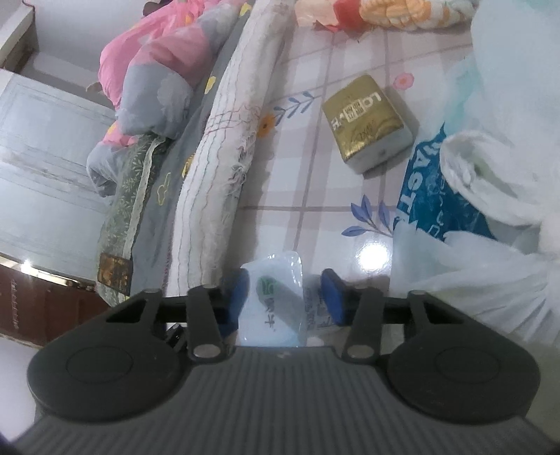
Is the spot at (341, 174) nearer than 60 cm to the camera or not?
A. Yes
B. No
A
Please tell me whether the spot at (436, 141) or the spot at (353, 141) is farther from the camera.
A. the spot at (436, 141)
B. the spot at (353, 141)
B
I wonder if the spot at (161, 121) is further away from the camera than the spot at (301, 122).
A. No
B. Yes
B
